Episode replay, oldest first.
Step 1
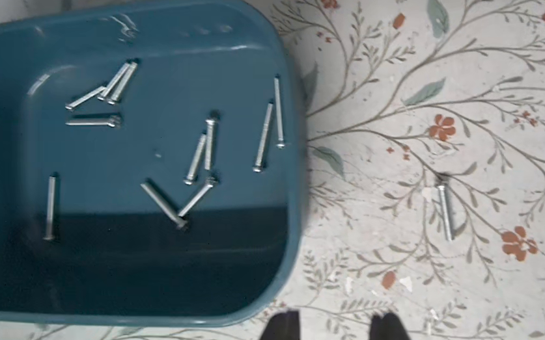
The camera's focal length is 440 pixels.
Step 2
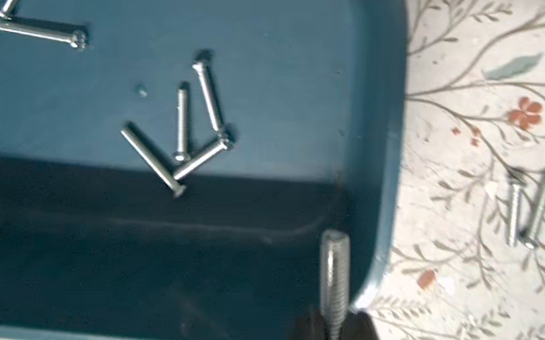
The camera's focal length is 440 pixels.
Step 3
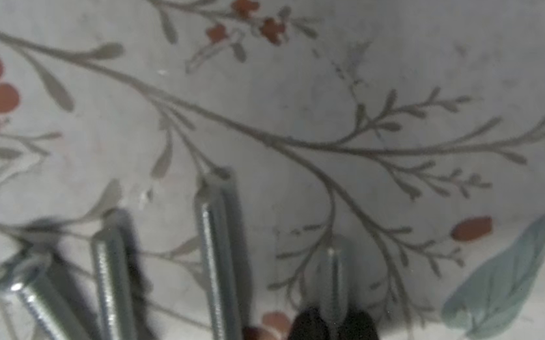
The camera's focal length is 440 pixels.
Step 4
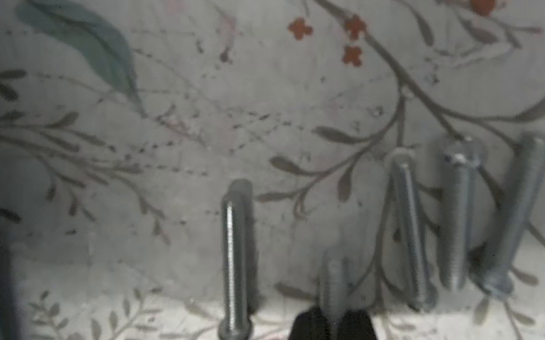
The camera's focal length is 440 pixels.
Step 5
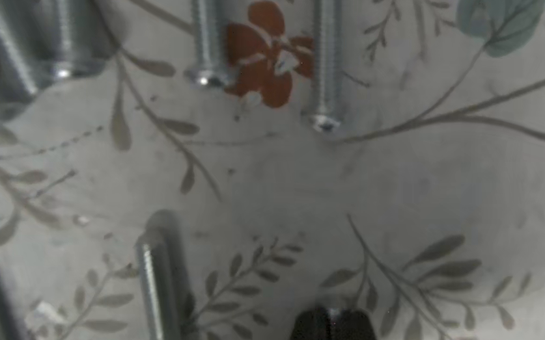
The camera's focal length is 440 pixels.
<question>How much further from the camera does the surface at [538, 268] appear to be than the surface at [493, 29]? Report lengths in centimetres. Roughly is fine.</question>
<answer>2 cm</answer>
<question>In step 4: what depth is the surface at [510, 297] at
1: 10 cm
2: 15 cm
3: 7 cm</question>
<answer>1</answer>
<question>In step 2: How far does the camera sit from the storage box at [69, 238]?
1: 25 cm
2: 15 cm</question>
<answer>1</answer>
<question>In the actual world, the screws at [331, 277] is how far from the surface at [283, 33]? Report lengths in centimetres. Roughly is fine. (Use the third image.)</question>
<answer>5 cm</answer>
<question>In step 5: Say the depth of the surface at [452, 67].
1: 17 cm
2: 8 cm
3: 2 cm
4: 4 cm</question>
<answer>2</answer>
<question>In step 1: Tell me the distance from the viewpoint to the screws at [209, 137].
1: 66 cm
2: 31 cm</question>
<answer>2</answer>
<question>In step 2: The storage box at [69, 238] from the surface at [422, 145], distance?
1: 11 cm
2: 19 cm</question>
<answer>2</answer>
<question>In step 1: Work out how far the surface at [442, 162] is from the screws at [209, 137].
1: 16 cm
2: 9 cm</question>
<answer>1</answer>
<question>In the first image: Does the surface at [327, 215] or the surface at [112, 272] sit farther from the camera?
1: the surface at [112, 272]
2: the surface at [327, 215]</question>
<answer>1</answer>
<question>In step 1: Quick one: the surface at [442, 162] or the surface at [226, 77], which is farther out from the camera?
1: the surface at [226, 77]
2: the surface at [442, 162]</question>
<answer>1</answer>
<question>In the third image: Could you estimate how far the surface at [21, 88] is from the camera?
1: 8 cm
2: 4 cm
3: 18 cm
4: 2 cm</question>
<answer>1</answer>
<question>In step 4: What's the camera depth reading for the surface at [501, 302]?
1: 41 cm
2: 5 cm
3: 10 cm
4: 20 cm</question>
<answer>3</answer>
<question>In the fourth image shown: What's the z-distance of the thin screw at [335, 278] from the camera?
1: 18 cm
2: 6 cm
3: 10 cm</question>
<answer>3</answer>
